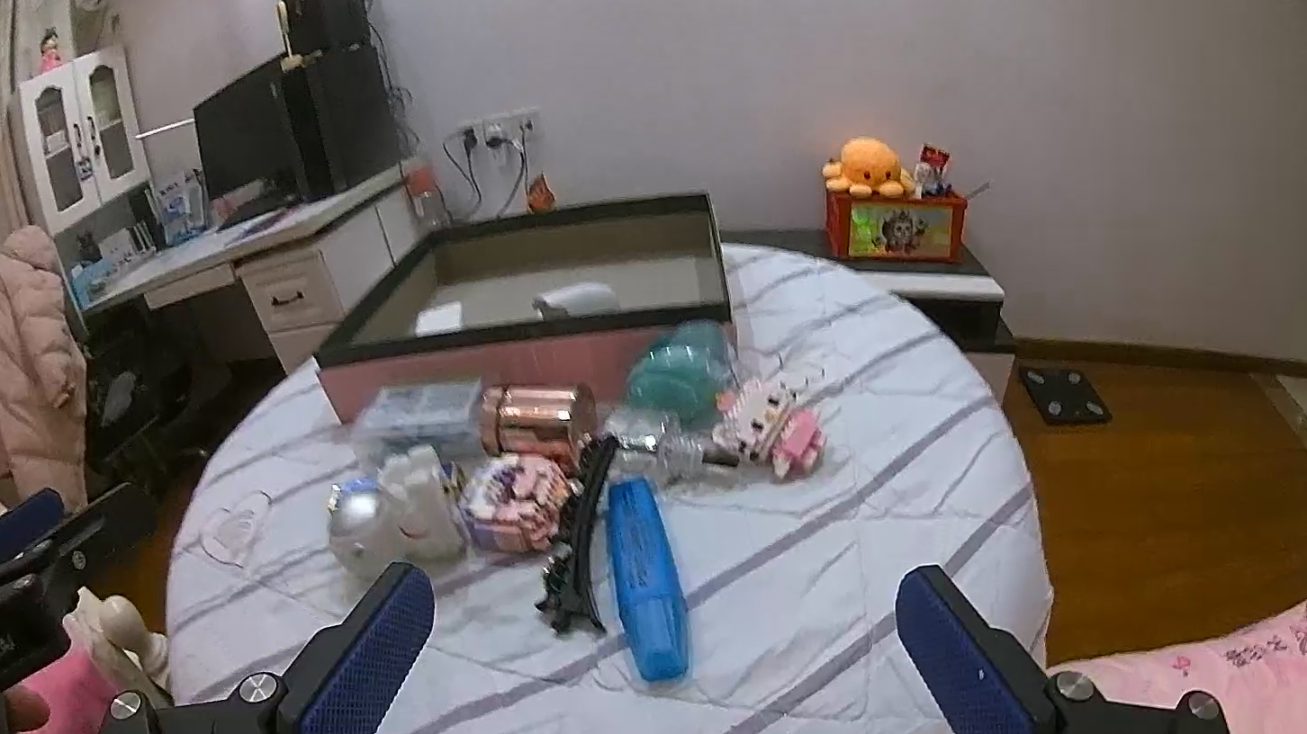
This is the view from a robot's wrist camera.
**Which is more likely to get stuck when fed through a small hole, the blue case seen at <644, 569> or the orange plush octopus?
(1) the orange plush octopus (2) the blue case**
1

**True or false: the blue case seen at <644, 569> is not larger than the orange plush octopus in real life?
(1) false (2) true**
2

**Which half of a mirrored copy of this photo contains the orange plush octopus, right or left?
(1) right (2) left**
2

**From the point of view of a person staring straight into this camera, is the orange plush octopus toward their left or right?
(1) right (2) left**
2

